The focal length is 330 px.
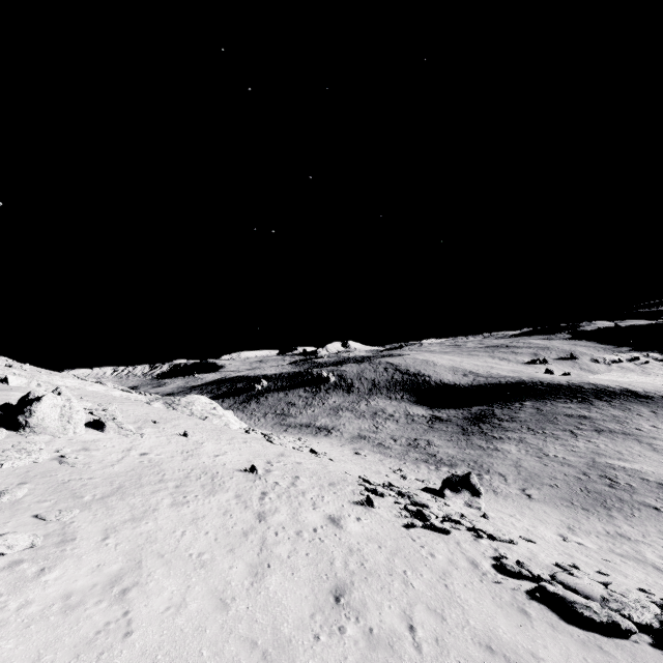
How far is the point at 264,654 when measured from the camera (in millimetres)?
7453

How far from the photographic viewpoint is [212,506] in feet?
45.8

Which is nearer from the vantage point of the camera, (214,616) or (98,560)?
(214,616)

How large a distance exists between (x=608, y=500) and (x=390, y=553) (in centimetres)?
2436

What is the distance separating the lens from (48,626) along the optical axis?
23.2 feet

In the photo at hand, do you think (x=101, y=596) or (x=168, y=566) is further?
(x=168, y=566)

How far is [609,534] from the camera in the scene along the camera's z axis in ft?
70.8

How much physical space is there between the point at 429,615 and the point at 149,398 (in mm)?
34989

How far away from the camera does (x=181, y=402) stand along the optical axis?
116ft

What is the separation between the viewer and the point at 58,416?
1805 cm

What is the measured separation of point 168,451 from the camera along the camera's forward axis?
19891mm

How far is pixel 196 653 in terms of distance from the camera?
716 centimetres

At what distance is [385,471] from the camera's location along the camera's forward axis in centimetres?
3247

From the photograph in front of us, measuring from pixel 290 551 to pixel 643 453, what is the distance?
4543 centimetres

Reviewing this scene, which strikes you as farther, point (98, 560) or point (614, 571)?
point (614, 571)

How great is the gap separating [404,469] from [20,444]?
30.0 metres

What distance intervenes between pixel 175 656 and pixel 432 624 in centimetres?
654

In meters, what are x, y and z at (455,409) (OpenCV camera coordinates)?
(27.00, 17.06, 72.31)

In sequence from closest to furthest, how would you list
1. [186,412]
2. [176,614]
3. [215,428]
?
[176,614] → [215,428] → [186,412]

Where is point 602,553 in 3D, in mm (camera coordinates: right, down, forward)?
(15182, 12453, 18578)

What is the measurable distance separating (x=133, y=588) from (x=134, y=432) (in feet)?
48.9

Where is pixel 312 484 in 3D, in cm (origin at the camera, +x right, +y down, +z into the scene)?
(-111, 883, 1916)

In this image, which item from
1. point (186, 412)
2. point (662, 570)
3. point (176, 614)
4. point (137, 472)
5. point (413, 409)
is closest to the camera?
point (176, 614)
